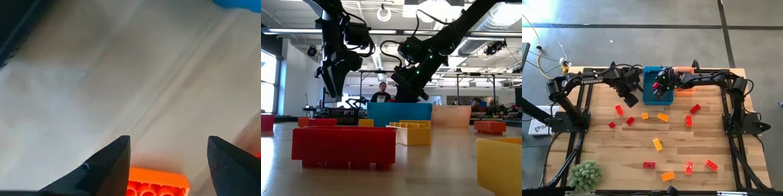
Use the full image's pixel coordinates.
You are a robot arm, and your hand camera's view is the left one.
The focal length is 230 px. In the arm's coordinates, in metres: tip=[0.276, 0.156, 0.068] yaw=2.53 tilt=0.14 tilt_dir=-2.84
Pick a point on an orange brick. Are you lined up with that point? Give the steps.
Orange brick: pixel (154, 192)
Going straight down, the gripper lands at: (156, 107)
Error right in the image ~ -0.003 m
Error up in the image ~ -0.069 m
Image right, in the arm's axes = (cos(yaw), sin(yaw)) = (cos(2.53), sin(2.53)) = (-0.819, 0.574)
Image up, in the arm's axes = (-sin(yaw), cos(yaw)) = (-0.574, -0.819)
Move = error right * image right + error up * image up = -0.003 * (-0.819, 0.574) + (-0.069) * (-0.574, -0.819) = (0.042, 0.055) m
New position = tip + move = (0.276, 0.156) + (0.042, 0.055) = (0.318, 0.211) m
Length of the move = sqrt(0.042**2 + 0.055**2) = 0.069 m
Lined up (within 0.02 m)? 0.069 >= 0.02, so no
